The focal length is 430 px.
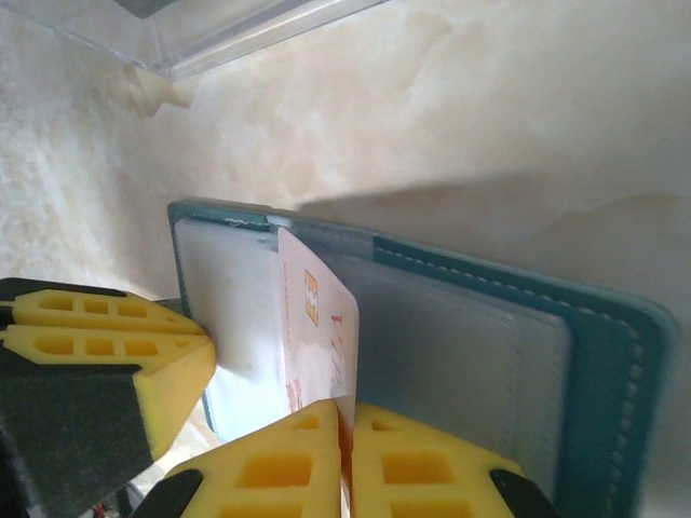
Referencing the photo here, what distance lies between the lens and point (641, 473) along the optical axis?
0.077m

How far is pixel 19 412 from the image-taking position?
0.346 feet

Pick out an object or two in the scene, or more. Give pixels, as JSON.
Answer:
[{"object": "clear tray-like sheet", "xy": [216, 27]}]

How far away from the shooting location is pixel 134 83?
0.160 metres

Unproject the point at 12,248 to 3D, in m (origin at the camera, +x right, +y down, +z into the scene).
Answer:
(-0.300, -0.013, 0.378)

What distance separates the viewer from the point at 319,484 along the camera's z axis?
0.060 metres

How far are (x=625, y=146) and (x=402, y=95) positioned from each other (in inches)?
1.69

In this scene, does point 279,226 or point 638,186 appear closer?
point 638,186

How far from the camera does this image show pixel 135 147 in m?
0.173

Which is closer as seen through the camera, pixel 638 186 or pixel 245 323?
pixel 638 186

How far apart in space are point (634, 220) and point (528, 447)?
51 millimetres

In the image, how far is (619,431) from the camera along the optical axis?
3.07 inches

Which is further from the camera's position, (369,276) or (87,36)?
(87,36)

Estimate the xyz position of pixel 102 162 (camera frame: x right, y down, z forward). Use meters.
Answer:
(-0.116, -0.048, 0.200)

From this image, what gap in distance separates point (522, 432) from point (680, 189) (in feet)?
0.182

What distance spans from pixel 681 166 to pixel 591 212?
14 mm

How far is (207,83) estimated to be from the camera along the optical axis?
131 millimetres

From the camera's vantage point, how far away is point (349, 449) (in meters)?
0.078
